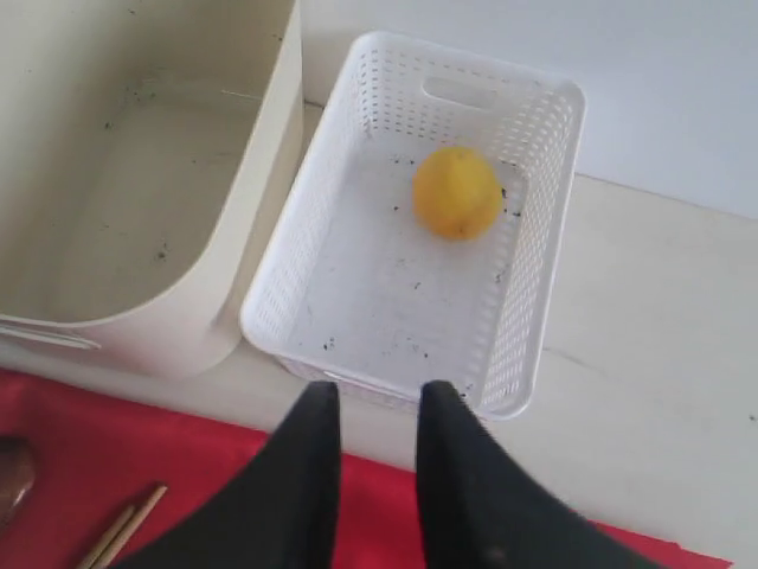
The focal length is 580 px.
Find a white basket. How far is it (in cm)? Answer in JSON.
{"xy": [364, 301], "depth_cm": 38.0}
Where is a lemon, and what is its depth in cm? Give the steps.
Location: (456, 186)
Edge pixels: (457, 147), (457, 240)
Span in pixels = 240 - 147 = 93 px
Actual span: about 5.8 cm
Distance = focal length * actual span / span in pixels = 580 * 5.8 / 93 = 36.2 cm
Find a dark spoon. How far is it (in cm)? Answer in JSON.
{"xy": [17, 465], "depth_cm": 32.5}
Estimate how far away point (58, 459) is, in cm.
33.5
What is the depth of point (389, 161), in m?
0.42
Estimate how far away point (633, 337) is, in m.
0.38
